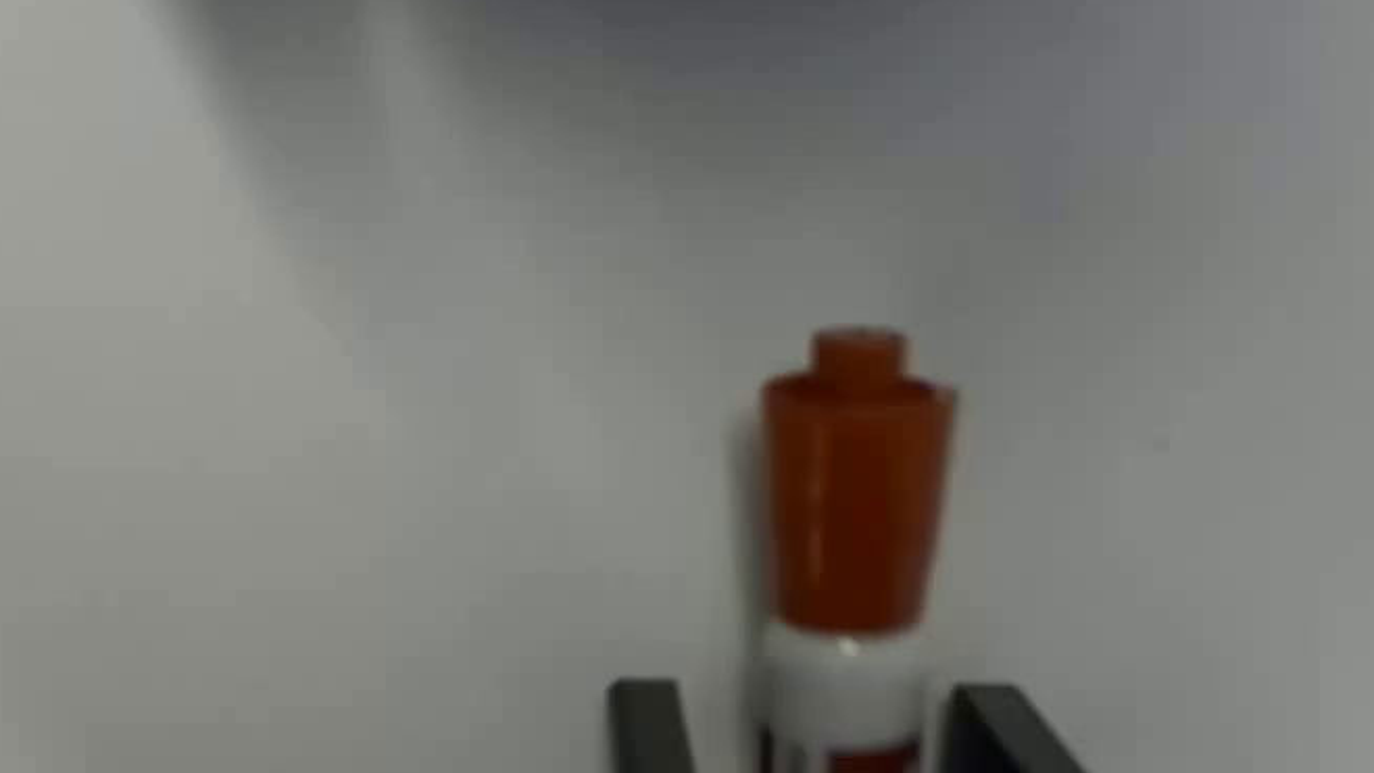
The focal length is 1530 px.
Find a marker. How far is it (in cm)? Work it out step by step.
Location: (857, 421)
Edge pixels: (761, 710), (925, 723)
Span in the image = √((925 - 761)² + (723 - 710)²) = 165 px
Physical span ≈ 1.7 cm
Depth = focal length · physical span / span in the image = 1530 · 1.7 / 165 = 15.8 cm
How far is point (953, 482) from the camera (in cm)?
16.7
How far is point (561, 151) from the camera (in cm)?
16.3
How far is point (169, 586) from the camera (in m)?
0.18
